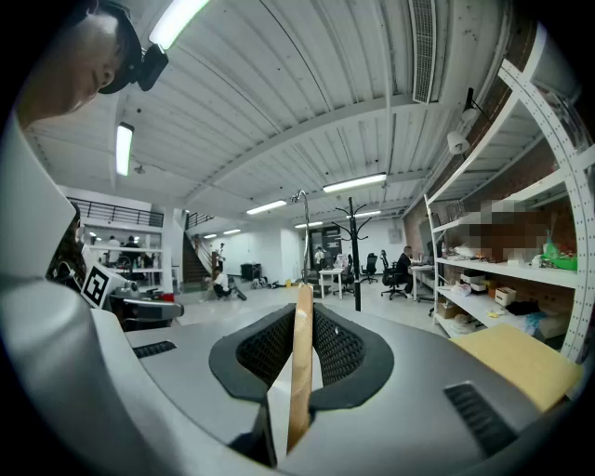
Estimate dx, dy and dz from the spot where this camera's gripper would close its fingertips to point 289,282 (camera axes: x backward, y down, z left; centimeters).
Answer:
(-523.7, 173.3, 52.5)

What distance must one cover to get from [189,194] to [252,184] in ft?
6.129

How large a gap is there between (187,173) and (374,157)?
363.4 centimetres

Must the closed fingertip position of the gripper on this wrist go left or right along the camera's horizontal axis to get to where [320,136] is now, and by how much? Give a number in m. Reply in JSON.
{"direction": "right", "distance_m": 0.255}

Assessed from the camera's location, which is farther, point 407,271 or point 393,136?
point 407,271

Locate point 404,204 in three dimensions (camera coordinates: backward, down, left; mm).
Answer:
(-4184, -1097, -3512)

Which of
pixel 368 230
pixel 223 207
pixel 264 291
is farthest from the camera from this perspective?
pixel 368 230

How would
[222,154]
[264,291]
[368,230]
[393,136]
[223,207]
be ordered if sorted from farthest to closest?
[368,230] → [264,291] → [223,207] → [222,154] → [393,136]

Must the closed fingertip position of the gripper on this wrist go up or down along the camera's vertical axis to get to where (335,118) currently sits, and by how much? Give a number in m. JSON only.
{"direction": "up", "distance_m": 1.418}

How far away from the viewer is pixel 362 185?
301.7cm

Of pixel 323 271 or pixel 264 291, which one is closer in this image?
pixel 323 271

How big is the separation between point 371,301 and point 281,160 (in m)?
3.686

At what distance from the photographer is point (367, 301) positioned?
3.090 m

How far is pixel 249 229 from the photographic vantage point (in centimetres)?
582.5

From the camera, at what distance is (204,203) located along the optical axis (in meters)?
3.590

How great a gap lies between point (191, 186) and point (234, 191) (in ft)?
3.434

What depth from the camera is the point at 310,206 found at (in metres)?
4.939

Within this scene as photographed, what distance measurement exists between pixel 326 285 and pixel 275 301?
1.636 meters

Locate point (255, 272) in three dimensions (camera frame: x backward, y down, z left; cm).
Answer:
(-559.6, 151.3, 200.3)

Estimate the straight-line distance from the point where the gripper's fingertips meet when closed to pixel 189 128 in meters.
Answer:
2.439

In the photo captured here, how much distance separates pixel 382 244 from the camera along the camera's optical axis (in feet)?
17.735

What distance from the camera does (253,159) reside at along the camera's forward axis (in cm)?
191.9

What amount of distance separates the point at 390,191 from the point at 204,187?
15.993ft

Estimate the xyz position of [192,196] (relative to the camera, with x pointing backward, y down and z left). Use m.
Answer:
(-2.940, -1.011, 2.779)

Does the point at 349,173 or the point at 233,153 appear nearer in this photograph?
the point at 233,153

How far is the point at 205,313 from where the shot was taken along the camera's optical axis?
264.1 cm

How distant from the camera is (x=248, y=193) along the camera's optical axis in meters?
3.485
